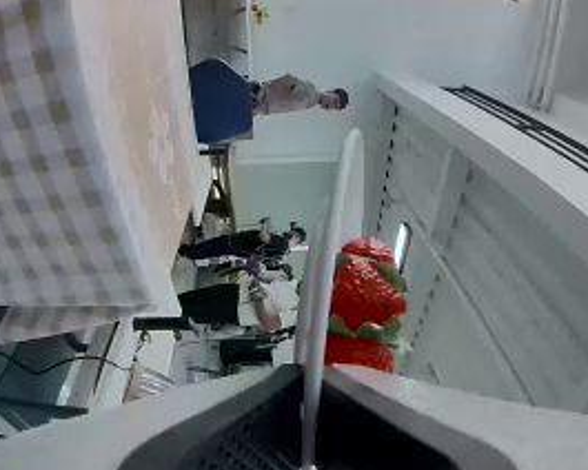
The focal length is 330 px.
The depth of pixel <240, 211> is 498 centimeters.
The depth of the strawberries at <362, 300> is 13 centimeters.
The depth of pixel <307, 111> is 417 centimeters.
